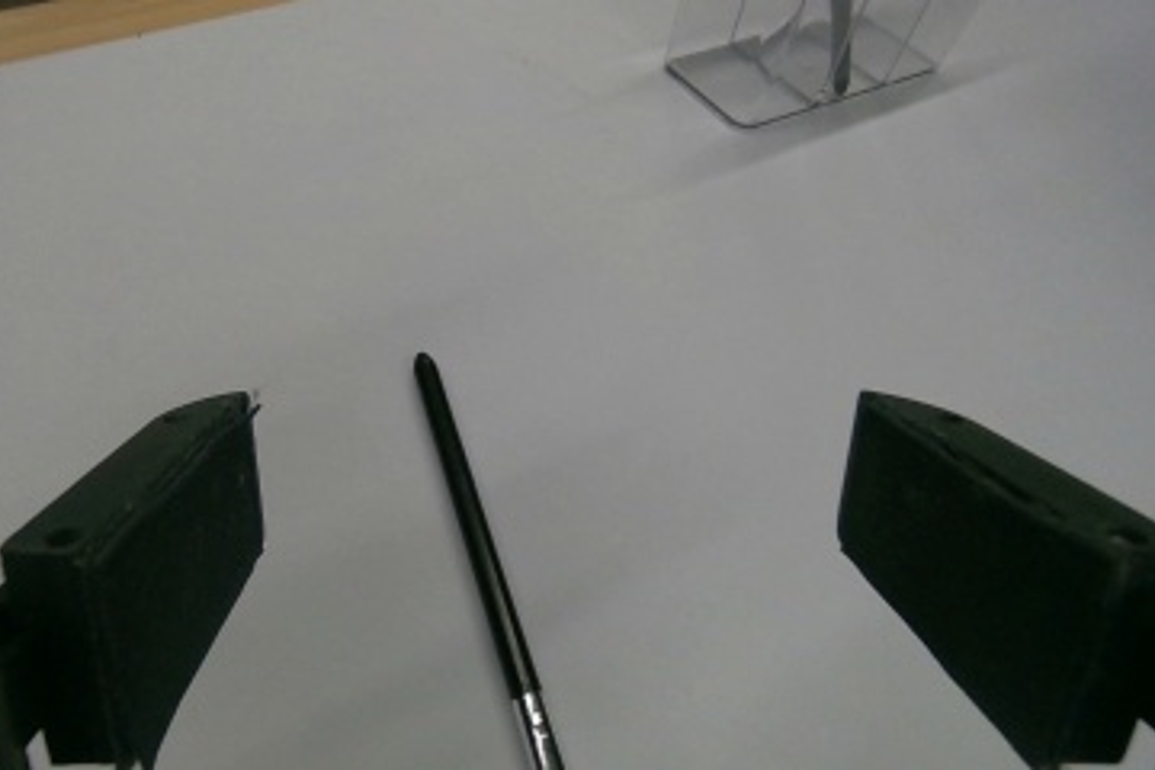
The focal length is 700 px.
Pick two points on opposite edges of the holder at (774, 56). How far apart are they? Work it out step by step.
True size ≈ 12.7 cm
Edges: (668, 64), (935, 64)
Size in pixels = 935 - 668 = 267 px
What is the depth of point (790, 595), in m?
0.179
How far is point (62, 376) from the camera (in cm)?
20.9
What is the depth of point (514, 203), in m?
0.263
